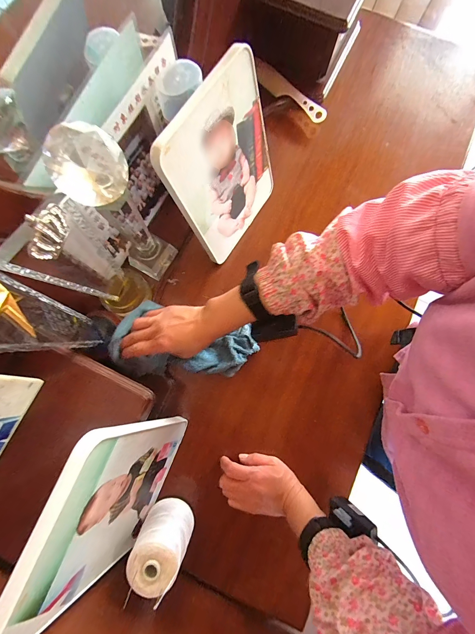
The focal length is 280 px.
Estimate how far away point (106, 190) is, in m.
0.374
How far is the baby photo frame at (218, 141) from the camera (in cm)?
42.9
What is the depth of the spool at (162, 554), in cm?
39.2
